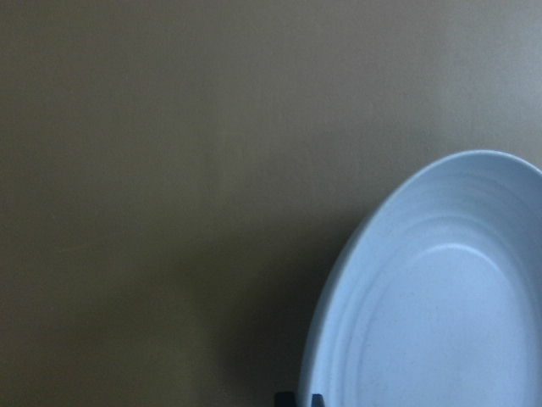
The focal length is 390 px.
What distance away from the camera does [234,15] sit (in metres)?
0.187

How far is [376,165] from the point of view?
0.681 ft

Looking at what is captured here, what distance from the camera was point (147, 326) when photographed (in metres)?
0.172

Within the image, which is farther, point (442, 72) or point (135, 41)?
point (442, 72)

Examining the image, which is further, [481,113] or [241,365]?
[481,113]

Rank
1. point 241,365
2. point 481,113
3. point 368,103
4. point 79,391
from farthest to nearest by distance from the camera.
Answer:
1. point 481,113
2. point 368,103
3. point 241,365
4. point 79,391

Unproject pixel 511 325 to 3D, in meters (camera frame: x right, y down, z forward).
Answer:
(0.138, 0.068, 0.225)

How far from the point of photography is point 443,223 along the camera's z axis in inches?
7.95

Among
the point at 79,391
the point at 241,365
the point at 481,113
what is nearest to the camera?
the point at 79,391

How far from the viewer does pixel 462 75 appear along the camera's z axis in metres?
0.224

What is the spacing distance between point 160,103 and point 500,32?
20.2cm

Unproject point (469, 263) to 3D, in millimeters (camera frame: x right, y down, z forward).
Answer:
(108, 31, 215)

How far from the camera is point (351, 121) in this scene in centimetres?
20.4

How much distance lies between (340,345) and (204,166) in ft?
0.337

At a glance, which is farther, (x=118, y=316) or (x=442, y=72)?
(x=442, y=72)

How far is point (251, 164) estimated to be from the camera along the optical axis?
0.617 ft

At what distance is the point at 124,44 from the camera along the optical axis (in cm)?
17.3

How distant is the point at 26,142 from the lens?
0.160m

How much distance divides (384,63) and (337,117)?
4.2 centimetres

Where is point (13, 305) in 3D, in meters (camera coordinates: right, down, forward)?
(-0.103, 0.040, 0.157)

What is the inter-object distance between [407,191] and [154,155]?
0.115 meters

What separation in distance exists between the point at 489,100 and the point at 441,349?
0.144 m

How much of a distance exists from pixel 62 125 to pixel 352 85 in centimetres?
13.9
